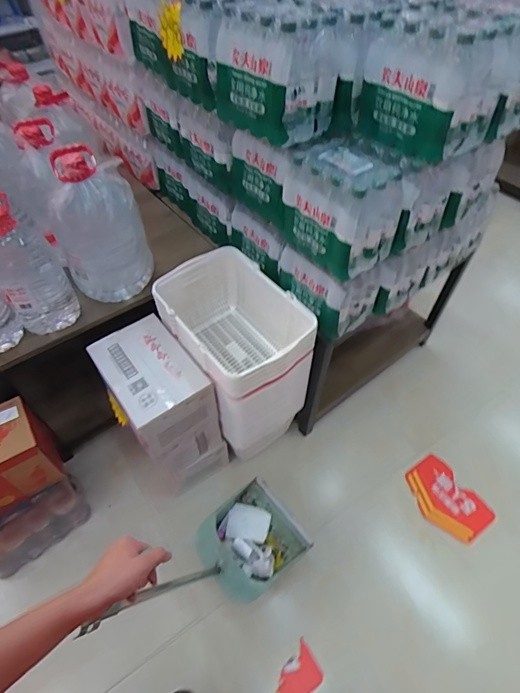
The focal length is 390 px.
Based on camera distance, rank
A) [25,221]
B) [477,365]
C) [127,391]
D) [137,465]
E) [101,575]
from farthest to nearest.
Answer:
[477,365] → [137,465] → [25,221] → [127,391] → [101,575]

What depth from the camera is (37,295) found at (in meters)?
1.057

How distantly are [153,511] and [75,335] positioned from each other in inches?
26.03

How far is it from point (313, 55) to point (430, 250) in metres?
0.553

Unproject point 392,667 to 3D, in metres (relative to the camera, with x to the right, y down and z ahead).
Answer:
(0.377, 0.909, 1.115)

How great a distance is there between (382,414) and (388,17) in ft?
3.891

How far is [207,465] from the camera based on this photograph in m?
1.293

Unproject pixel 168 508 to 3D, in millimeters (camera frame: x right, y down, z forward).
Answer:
(-317, 561, 1360)

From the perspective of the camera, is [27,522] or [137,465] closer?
[27,522]

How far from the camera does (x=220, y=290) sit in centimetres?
125.9

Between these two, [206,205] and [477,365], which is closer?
[206,205]

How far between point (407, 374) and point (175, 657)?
1.242 meters

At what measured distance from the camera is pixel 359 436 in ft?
4.735

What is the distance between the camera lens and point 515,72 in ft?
2.587

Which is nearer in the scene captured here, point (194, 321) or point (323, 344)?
point (323, 344)

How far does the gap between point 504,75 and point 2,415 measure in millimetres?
1417

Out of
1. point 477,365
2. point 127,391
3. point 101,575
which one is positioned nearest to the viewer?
point 101,575

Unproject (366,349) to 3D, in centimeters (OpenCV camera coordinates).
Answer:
(42.1, 1.1, 155.9)

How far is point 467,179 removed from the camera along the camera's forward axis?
3.088 feet

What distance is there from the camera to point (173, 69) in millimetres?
1002

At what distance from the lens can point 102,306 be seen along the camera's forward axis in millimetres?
1176

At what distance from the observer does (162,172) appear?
1.415 m

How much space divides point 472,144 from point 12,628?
3.701ft
